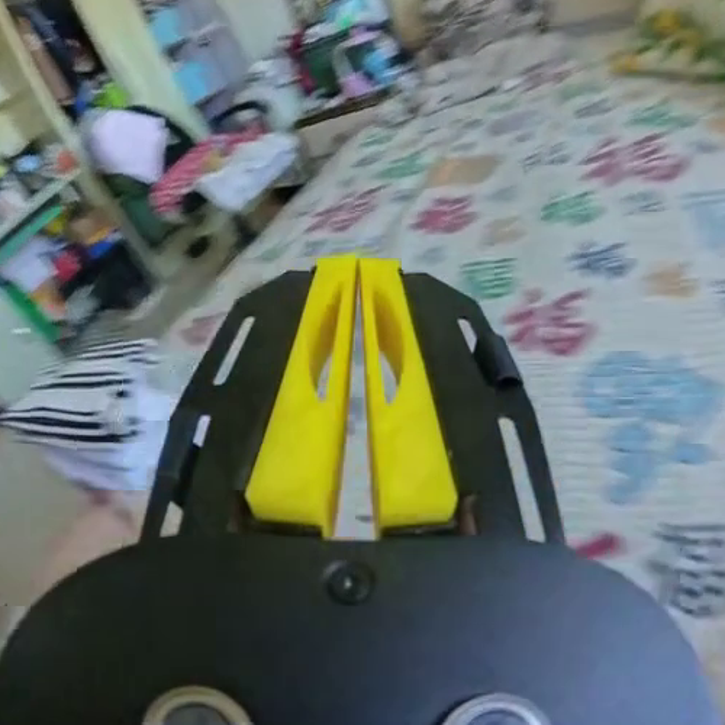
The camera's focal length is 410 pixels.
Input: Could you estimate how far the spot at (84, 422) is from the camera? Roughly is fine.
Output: Roughly 17 in.
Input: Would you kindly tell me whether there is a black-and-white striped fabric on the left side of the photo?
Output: Yes, there is.
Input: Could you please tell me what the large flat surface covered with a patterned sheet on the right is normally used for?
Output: Sleeping or resting
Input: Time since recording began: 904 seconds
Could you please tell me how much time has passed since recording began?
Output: 904 seconds have passed since recording began.
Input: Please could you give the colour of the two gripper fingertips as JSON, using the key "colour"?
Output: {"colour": "yellow"}
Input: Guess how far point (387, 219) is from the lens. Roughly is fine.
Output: Roughly 26 in.
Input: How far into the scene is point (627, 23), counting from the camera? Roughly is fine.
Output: Roughly 38 in.
